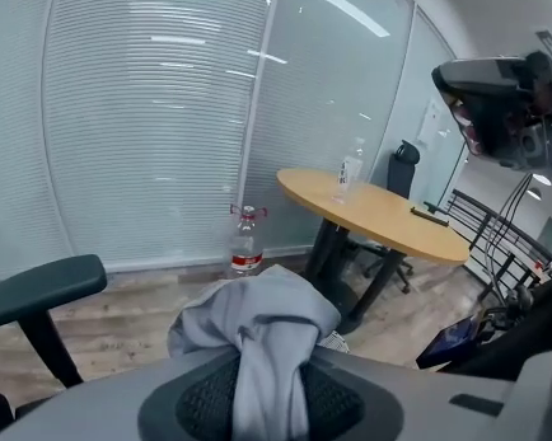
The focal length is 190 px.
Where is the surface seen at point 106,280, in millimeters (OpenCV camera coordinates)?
(-243, 78, 207)

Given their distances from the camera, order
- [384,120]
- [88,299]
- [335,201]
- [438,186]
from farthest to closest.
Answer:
[438,186]
[384,120]
[88,299]
[335,201]

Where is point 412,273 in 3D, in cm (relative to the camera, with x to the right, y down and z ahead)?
(145.0, 51.9, 174.8)

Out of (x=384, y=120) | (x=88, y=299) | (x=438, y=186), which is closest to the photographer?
(x=88, y=299)

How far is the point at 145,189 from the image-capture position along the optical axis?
956 mm

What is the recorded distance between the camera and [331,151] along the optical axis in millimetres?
1323

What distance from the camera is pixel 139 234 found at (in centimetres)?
103.6

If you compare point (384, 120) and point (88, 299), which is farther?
point (384, 120)

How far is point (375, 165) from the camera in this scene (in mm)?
1516

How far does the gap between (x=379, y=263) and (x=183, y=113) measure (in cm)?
183.4

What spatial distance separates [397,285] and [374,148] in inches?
47.21

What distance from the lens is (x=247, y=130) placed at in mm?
1052

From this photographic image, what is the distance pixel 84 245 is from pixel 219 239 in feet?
2.975

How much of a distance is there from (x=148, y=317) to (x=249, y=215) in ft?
2.644

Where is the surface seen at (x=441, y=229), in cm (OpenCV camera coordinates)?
(80.0, 1.7, 77.6)

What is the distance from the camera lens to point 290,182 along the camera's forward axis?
2.657 feet

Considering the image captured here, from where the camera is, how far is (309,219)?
5.065 ft

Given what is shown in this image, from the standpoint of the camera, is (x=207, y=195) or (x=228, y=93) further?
(x=207, y=195)

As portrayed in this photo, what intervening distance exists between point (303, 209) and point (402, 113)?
1.172 m

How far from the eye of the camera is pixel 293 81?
1.013 m

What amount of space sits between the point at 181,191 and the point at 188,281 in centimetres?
57.8

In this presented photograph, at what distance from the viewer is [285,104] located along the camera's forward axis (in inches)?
41.84
